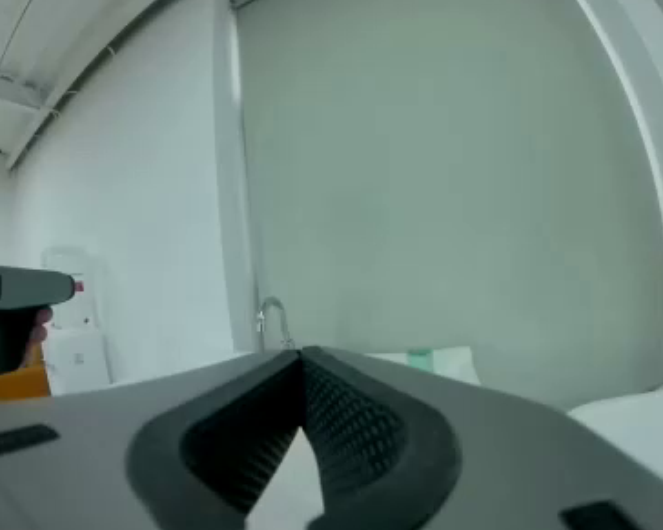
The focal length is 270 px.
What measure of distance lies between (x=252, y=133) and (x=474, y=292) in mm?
1063

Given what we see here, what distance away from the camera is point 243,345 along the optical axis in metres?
1.027

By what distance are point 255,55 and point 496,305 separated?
1.451 meters

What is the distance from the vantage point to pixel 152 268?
110.9 centimetres

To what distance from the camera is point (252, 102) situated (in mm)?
1068

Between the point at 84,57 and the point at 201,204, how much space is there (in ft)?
6.281

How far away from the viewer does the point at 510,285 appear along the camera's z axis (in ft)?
2.642

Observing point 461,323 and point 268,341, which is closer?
point 461,323

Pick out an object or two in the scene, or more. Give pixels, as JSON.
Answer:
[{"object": "faucet", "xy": [261, 317]}]

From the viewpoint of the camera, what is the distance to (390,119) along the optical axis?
0.884m

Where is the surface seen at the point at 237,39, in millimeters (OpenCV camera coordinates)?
(-476, -1167, 1082)

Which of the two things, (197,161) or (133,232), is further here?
(133,232)

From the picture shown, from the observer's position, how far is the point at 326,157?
0.972m

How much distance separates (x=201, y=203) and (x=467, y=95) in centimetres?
106.8

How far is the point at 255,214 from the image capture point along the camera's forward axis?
108.8 cm

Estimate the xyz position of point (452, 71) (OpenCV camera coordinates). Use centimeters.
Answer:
(45.0, -66.4, 79.5)

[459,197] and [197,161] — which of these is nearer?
[459,197]

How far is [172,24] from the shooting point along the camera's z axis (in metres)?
1.054
